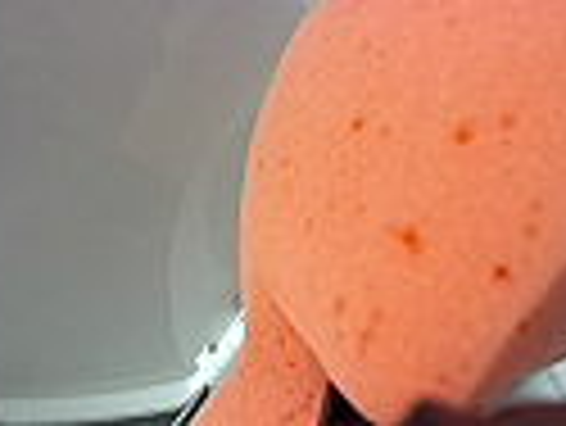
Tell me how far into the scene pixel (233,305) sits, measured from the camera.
Maybe 333 mm.
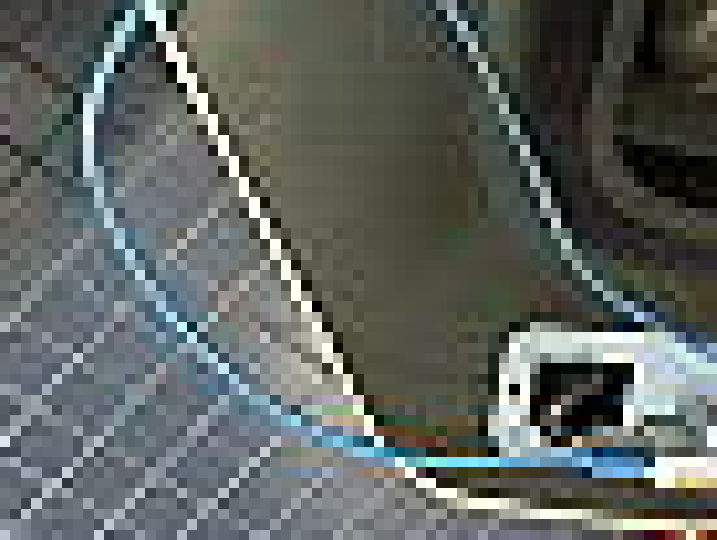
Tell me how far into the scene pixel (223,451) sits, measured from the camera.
Maybe 744 mm.
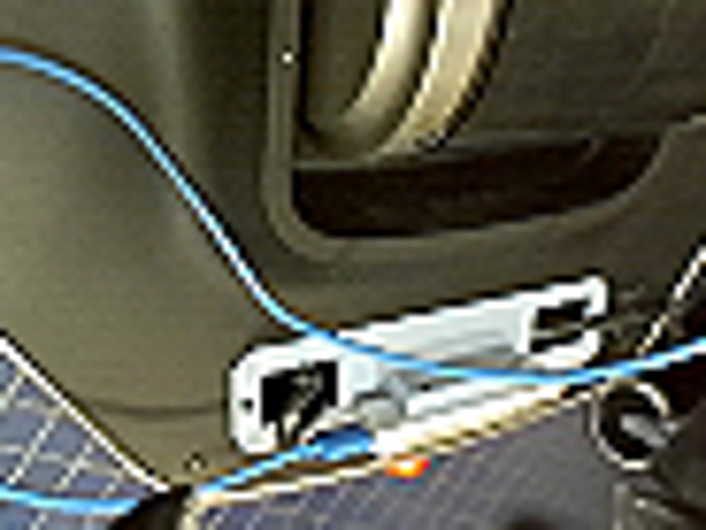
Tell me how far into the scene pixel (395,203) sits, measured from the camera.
Maybe 312 mm.
